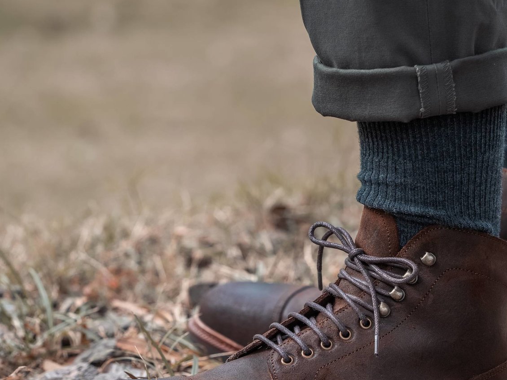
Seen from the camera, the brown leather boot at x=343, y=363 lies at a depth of 794 mm.
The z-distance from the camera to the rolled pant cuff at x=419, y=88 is 747 mm.
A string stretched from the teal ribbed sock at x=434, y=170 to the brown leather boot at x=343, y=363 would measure 139 mm.
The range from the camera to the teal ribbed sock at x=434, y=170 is 783 mm.
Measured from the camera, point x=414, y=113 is 753 mm away.
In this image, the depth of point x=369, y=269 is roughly 803 mm.
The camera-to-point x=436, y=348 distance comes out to 794 mm.
